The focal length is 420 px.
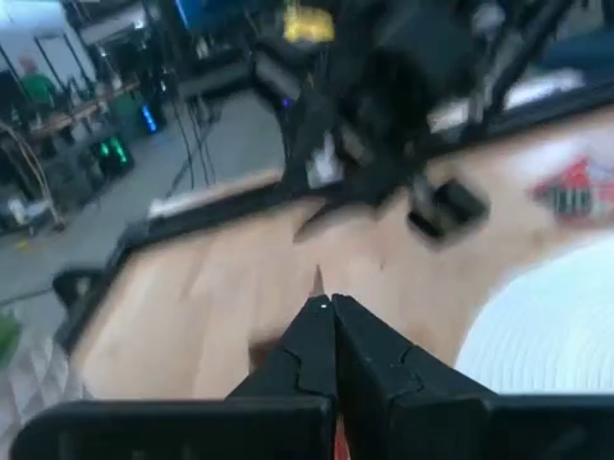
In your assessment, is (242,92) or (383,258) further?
(242,92)

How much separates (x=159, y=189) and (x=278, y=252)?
11.788 feet

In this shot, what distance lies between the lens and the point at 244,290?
429 mm

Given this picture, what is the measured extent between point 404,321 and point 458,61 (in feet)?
0.63

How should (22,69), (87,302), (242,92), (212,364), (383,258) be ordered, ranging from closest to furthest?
(212,364) → (383,258) → (87,302) → (242,92) → (22,69)

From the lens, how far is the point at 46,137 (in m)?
3.89

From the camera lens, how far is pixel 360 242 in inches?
17.41

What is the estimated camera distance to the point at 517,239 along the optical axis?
0.37 meters

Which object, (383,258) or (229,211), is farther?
(229,211)

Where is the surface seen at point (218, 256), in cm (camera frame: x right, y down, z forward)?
(-11.1, 3.3, 51.2)

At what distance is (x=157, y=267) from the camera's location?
532 mm

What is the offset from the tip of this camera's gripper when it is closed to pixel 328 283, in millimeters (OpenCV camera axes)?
(15, 31, 288)

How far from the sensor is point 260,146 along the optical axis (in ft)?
12.13

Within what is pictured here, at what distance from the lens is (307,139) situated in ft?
0.82

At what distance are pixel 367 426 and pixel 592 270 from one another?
1.015 feet

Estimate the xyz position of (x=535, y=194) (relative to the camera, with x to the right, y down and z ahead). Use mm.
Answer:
(224, -35, 417)

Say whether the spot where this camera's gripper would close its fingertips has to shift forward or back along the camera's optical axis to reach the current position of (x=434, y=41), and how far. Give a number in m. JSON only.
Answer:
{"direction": "forward", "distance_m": 0.108}

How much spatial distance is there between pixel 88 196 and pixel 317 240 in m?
4.30

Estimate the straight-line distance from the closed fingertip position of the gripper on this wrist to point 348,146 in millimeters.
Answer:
175

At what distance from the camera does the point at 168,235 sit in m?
0.58

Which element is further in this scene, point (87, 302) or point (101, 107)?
point (101, 107)

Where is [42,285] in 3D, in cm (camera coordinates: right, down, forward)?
(-181.9, 38.2, 274.2)

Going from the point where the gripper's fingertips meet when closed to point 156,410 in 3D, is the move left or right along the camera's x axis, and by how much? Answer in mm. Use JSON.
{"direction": "left", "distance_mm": 17}

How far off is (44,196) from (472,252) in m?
4.43

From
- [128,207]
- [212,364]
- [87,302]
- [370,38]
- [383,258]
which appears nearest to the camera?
[370,38]

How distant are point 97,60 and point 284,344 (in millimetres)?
5267

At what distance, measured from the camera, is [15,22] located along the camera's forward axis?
391.9 centimetres
